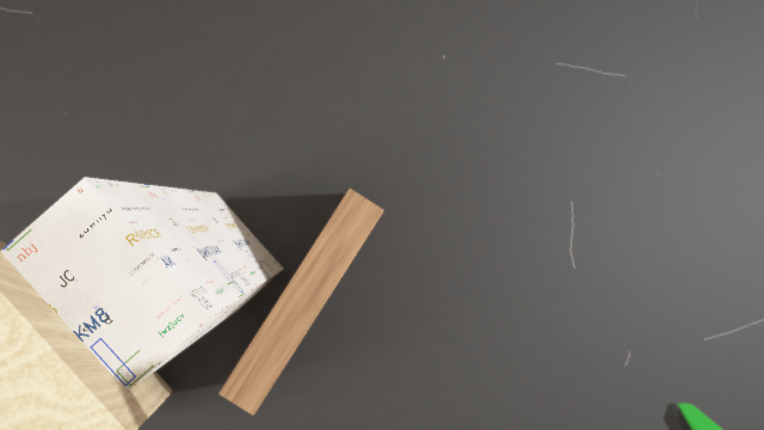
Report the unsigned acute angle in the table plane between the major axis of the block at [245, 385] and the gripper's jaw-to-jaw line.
55 deg
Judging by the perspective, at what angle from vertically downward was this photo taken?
1 deg
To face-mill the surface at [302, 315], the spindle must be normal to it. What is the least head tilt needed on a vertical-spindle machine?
0 deg
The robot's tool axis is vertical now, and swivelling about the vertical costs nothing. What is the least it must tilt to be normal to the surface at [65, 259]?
0 deg
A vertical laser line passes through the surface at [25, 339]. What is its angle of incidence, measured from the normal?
22 deg
